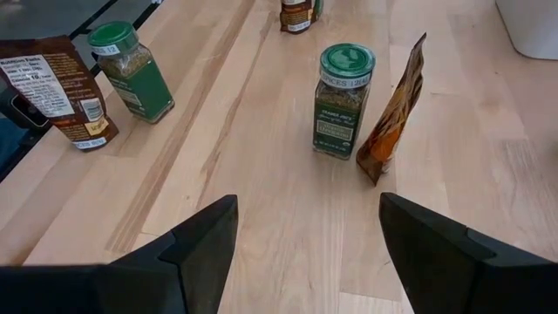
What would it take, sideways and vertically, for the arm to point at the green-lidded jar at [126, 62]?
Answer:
166 mm to the left, 47 mm up
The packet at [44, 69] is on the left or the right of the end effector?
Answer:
left
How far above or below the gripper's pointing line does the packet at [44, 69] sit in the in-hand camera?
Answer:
42 mm up
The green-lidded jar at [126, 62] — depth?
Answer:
about 282 mm
